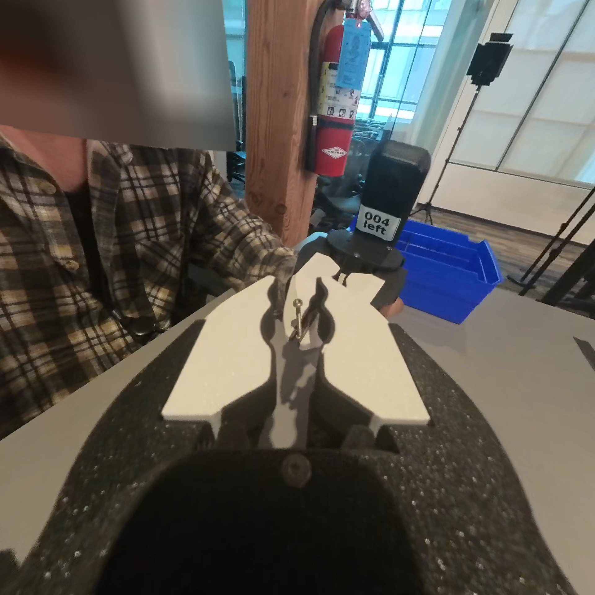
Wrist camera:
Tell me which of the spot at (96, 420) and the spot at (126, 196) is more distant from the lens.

the spot at (126, 196)

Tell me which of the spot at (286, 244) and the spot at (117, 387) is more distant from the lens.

the spot at (286, 244)

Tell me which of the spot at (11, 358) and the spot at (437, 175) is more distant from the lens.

the spot at (437, 175)

